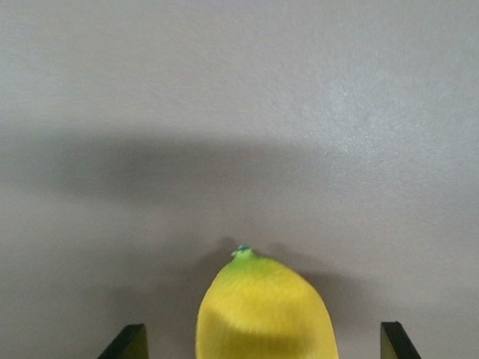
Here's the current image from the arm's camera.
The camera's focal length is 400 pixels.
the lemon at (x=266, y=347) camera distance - 14.9 centimetres
